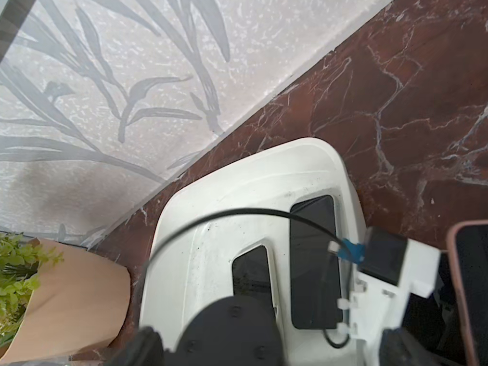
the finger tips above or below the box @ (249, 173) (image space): below
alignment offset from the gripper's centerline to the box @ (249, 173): 3.2 cm to the left and 14.0 cm down
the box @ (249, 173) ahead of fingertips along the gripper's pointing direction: 34.0 cm
